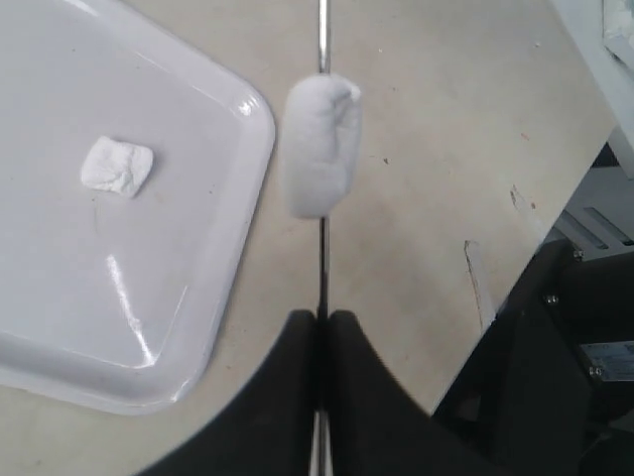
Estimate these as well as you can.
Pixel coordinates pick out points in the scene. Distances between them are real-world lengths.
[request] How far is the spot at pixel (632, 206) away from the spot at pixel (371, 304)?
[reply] 184.8 cm.
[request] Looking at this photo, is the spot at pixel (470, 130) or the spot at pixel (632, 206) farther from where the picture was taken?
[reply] The spot at pixel (632, 206).
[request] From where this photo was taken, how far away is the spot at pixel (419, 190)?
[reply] 39.2 cm.
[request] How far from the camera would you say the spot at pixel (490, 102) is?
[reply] 50.7 cm.
